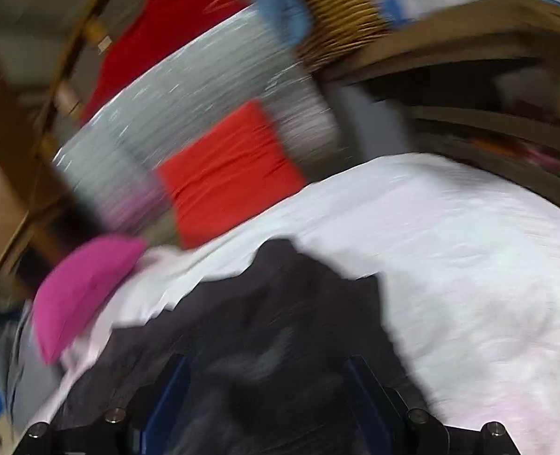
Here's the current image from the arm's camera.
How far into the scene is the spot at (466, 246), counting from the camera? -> Somewhere near 0.273 metres.
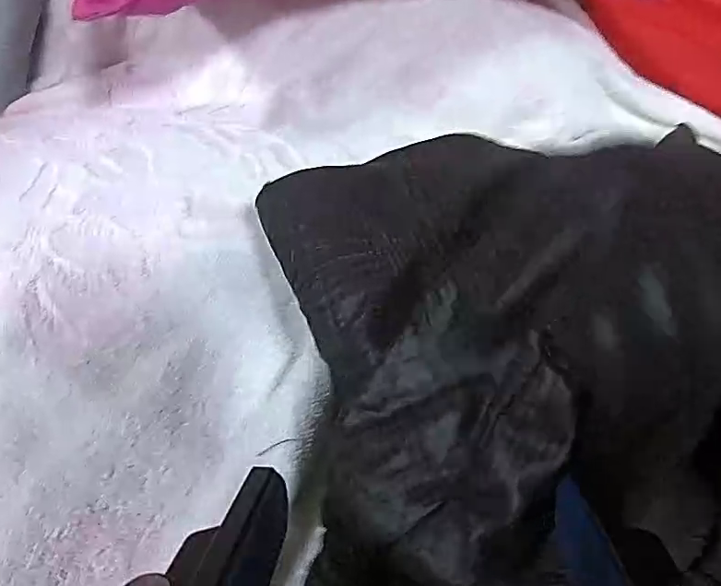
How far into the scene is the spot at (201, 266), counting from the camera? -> Somewhere near 0.228 metres.
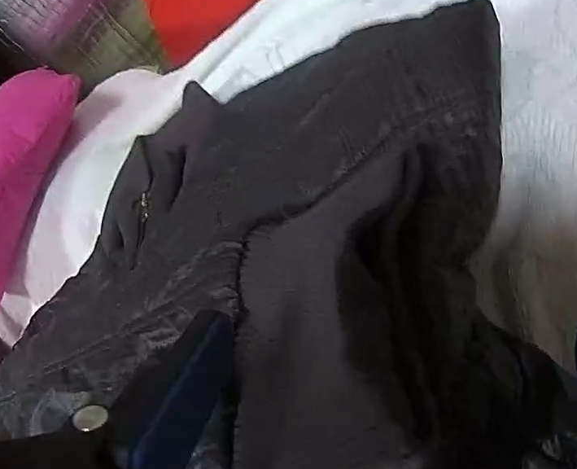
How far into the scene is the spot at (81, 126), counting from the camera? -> Somewhere near 0.577 metres.
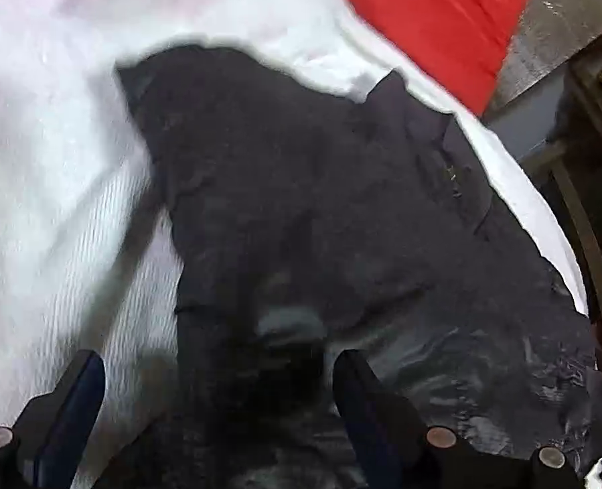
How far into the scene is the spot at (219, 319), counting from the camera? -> Somewhere near 0.116 metres.
